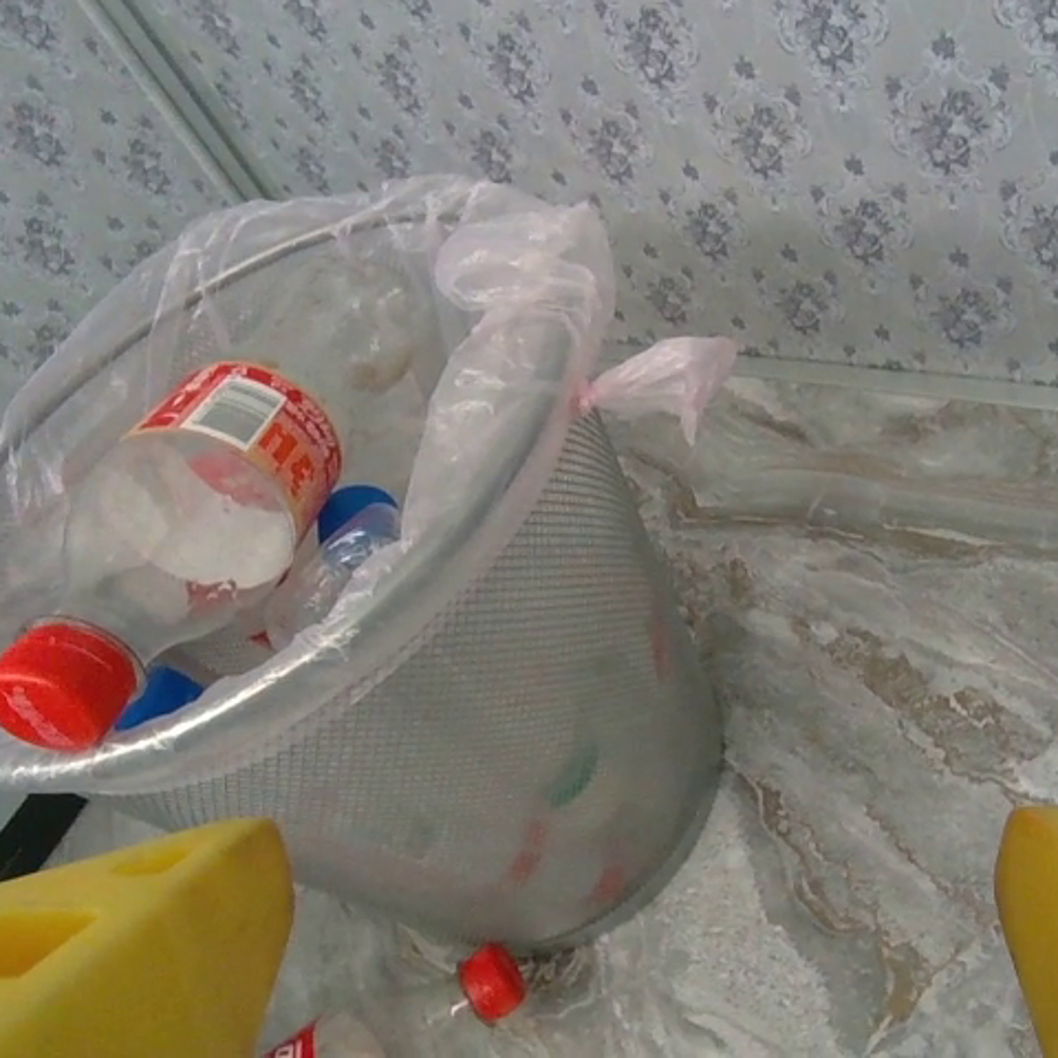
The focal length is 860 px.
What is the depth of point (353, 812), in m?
0.279
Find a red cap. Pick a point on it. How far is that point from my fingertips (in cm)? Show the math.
Where the fingertips would meet: pixel (645, 855), depth ~ 9.3 cm
Red cap: pixel (62, 684), depth ~ 20.2 cm
Forward = object depth - fingertip depth = 20.2 - 9.3 = 10.9 cm
Right of the fingertips ~ -13.7 cm
Down from the fingertips ~ 0.1 cm
Straight-line distance = sqrt(forward**2 + right**2 + down**2) = sqrt(10.9**2 + (-13.7)**2 + 0.1**2) = 17.5 cm
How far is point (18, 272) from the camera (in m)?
0.701
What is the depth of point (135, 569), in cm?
27.8
